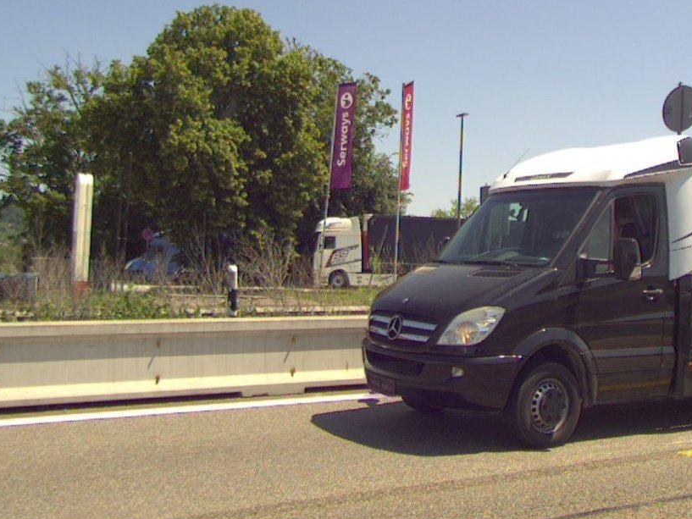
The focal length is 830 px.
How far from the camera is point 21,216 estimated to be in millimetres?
48370

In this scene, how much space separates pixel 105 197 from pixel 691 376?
44.2 metres

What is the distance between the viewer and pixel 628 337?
7.24 meters

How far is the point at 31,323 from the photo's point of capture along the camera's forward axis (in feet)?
26.1

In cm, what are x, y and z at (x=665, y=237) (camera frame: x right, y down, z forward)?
(303, -20, 777)

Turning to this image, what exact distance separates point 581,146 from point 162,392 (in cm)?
514

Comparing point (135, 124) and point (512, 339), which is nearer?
point (512, 339)

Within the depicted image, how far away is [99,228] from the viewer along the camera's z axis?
49.6 metres

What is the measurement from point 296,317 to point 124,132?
26826mm

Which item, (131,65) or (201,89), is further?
(131,65)

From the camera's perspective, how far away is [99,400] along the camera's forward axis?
8.23 meters

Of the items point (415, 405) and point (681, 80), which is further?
point (681, 80)

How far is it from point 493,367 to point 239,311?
3.15 metres

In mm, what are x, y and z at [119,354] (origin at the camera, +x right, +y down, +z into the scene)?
(-2245, 909, 8413)

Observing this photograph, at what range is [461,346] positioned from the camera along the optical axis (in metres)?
7.05

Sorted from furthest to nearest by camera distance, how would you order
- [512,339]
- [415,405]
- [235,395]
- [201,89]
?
1. [201,89]
2. [235,395]
3. [415,405]
4. [512,339]

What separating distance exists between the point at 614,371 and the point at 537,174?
2230 mm

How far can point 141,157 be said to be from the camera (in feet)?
106

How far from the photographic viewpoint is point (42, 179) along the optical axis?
49.6 metres

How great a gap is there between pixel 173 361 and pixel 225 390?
665 millimetres

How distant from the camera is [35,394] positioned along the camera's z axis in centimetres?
794

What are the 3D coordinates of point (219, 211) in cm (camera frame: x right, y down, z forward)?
(-456, -169, 3059)

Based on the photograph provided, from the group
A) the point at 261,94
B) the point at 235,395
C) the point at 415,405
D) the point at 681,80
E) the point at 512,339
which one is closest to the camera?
the point at 512,339
